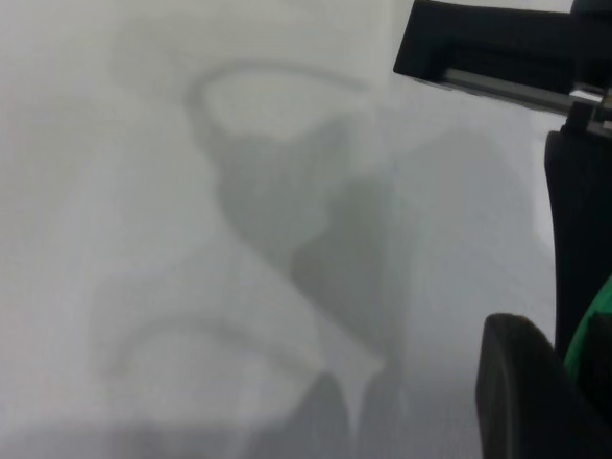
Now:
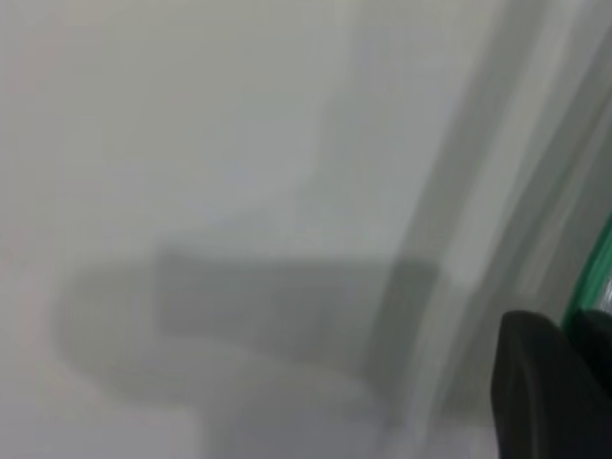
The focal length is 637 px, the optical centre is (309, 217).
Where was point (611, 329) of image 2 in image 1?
on the gripper
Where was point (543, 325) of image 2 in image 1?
on the gripper
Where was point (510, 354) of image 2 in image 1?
on the gripper
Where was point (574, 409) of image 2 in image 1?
on the gripper
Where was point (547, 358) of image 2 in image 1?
on the gripper
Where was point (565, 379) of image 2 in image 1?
on the gripper
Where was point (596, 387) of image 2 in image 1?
on the gripper
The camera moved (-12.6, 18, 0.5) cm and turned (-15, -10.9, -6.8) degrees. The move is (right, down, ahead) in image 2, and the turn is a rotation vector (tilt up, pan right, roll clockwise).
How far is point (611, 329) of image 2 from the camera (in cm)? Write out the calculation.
Match in image 1: it moves with the camera, so can't triangulate
Depth ≈ 11.0 cm
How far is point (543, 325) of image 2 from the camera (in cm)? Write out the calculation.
Match in image 1: it moves with the camera, so can't triangulate
Depth ≈ 11.5 cm
